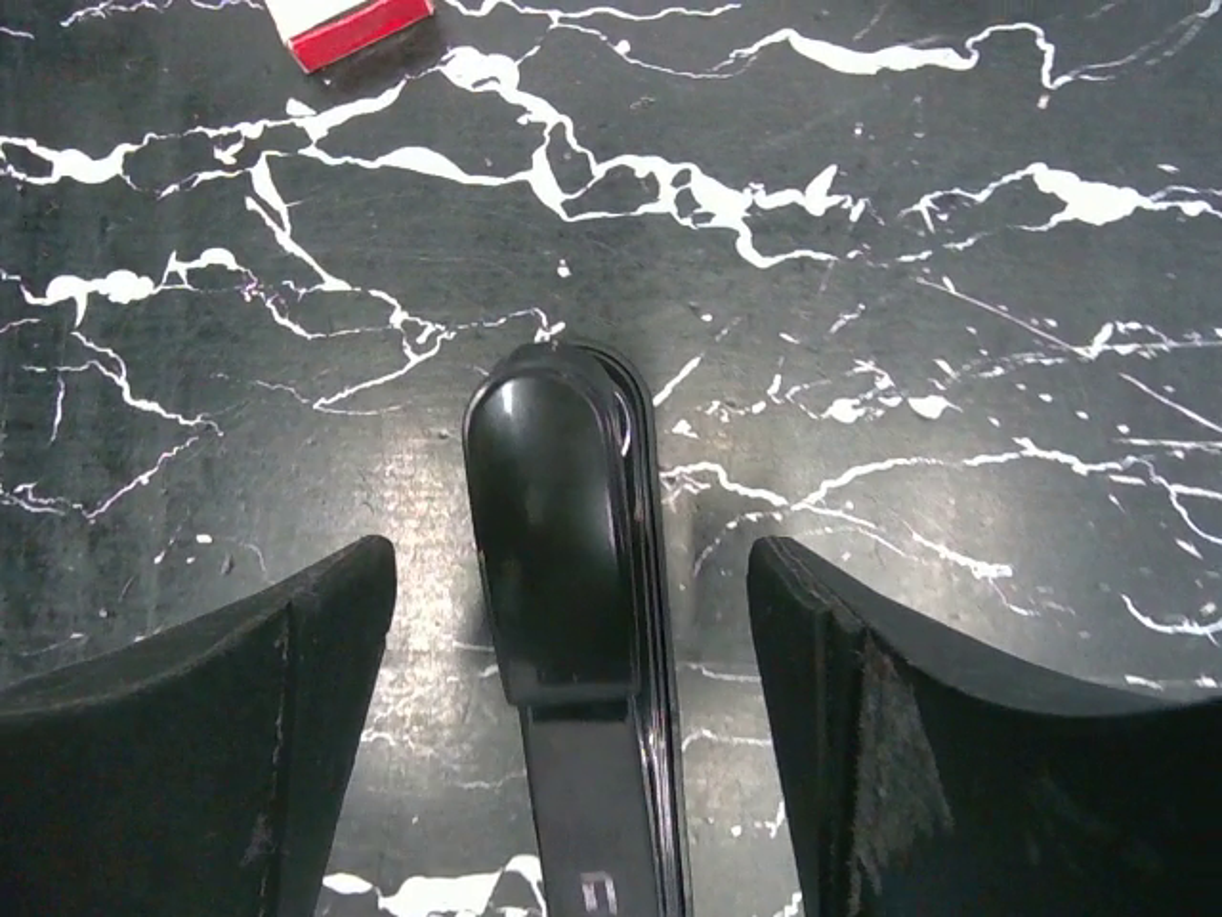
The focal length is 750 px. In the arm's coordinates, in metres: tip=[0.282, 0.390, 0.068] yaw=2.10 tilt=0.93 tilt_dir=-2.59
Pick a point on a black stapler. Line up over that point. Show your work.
Black stapler: at (558, 430)
Spot straight below the gripper: (571, 550)
Offset right in the picture ≈ -0.001 m
Offset up in the picture ≈ 0.022 m
Picture right, in the arm's axes = (cos(yaw), sin(yaw)) = (cos(2.10), sin(2.10)) = (-0.505, 0.863)
Picture up, in the arm's axes = (-sin(yaw), cos(yaw)) = (-0.863, -0.505)
Move = offset right · picture right + offset up · picture up = -0.001 · (-0.505, 0.863) + 0.022 · (-0.863, -0.505) = (-0.018, -0.012) m
Goal = tip + move = (0.282, 0.390) + (-0.018, -0.012) = (0.264, 0.378) m
Length of the move = √((-0.018)² + (-0.012)²) = 0.022 m
Lined up before the move (within 0.02 m)? 0.022 ≥ 0.02, so no
